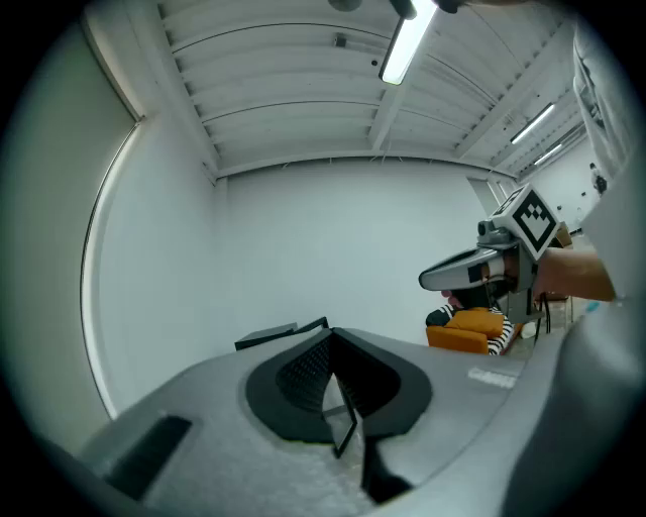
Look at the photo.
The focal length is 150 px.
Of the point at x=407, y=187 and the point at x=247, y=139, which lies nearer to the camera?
The point at x=247, y=139
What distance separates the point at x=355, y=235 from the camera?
~1.56 meters
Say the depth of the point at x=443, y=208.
~1.88 meters
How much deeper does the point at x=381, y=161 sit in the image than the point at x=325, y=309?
~0.58 meters
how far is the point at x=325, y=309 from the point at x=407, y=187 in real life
~1.90 meters
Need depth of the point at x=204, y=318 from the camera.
~0.89 meters
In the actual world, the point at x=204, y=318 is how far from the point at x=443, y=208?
~3.04 meters
